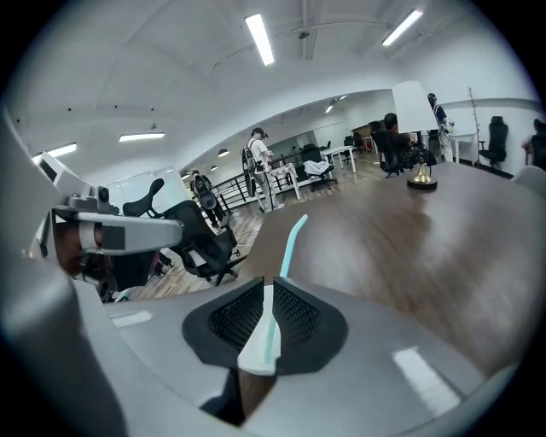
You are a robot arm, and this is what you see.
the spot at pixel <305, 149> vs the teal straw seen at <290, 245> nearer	The teal straw seen at <290, 245>.
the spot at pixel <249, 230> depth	7.6ft.
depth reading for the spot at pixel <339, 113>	13.1ft.
